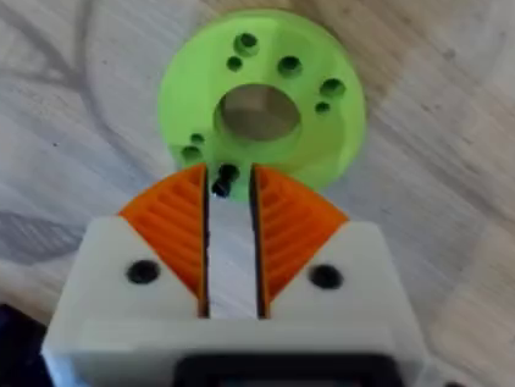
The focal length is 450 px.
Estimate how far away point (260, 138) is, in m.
0.205
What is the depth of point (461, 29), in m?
0.174
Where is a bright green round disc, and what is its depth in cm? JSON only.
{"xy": [260, 47], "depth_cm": 17.2}
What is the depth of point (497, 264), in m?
0.229
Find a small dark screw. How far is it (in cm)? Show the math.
Pixel: (326, 276)
Edge pixels: (309, 277), (342, 277)
Apparent size = 342 − 309 = 33 px
Physical size ≈ 1.0 cm
Distance from the camera = focal length × physical size ÷ apparent size = 450 × 1.0 ÷ 33 = 13.6 cm
